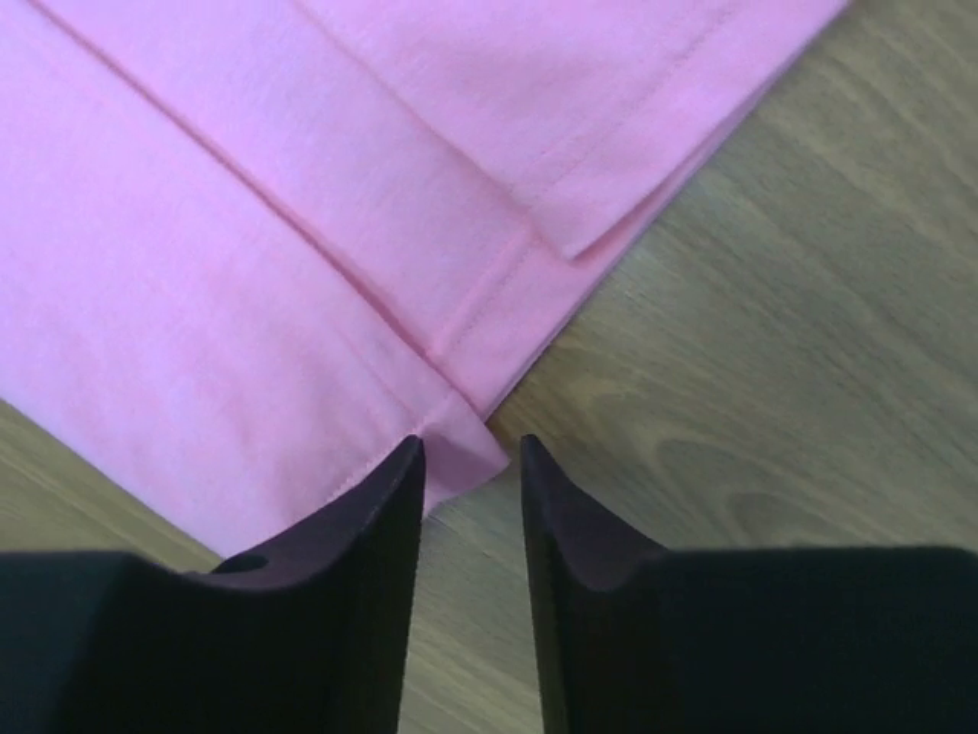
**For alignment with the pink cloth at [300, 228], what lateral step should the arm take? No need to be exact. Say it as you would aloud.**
left: forty-four millimetres

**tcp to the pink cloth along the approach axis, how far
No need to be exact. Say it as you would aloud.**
forty-seven millimetres

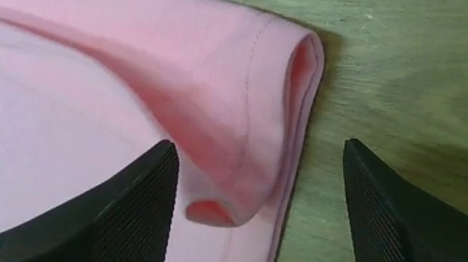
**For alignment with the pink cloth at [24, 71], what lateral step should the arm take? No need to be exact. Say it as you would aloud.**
left: one hundred twenty-three millimetres

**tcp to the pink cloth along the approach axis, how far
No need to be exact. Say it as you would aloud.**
ninety-two millimetres

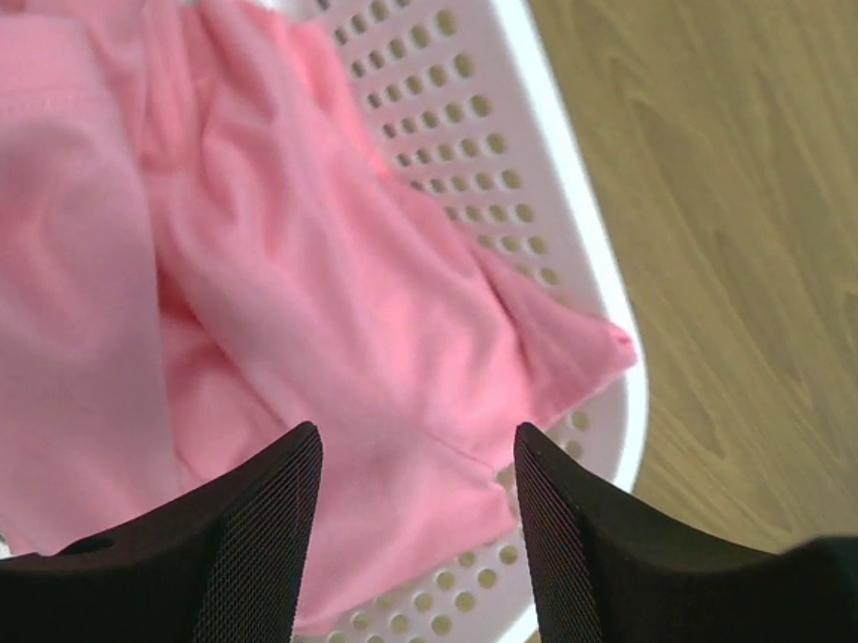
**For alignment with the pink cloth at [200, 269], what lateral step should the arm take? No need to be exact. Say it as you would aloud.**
left: sixty-six millimetres

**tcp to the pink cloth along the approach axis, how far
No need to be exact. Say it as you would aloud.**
fifty-two millimetres

